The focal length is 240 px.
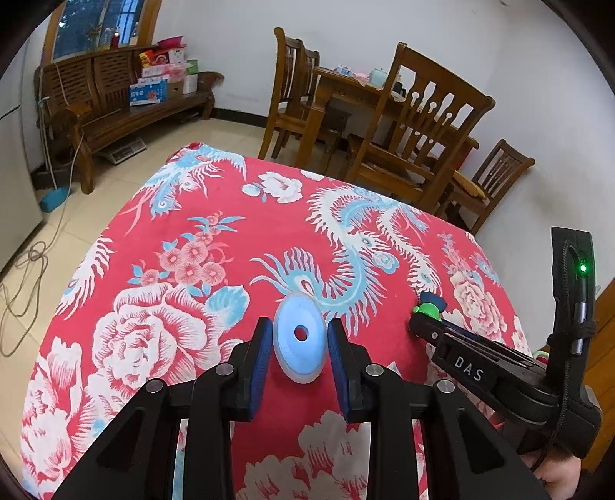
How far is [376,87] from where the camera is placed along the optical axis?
749mm

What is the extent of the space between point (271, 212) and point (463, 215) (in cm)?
199.8

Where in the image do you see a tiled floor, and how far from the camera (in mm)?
(115, 184), 1024 mm

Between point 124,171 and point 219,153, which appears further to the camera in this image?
point 124,171

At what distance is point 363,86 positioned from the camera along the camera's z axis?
0.744 m

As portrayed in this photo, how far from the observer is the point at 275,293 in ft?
0.599

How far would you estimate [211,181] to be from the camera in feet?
0.858

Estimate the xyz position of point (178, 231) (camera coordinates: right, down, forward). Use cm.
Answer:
(-11.3, -2.9, 19.5)

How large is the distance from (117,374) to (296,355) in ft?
0.378

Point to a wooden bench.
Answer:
[115, 103]

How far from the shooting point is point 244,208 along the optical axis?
0.243 meters

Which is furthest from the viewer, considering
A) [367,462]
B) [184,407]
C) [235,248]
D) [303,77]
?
[303,77]

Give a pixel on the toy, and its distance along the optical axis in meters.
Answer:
[430, 305], 0.194 meters

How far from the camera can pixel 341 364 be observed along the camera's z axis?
0.282 ft

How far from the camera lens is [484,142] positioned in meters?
1.386

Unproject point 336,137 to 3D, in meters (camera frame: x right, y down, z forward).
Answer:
(0.179, -0.667, 1.126)

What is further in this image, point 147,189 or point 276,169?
point 276,169

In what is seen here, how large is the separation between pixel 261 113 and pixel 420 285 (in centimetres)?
243.2

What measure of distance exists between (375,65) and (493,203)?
151.3 cm

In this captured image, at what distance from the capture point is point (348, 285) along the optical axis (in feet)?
0.692

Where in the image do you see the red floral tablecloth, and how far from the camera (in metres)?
(173, 269), 0.168 metres
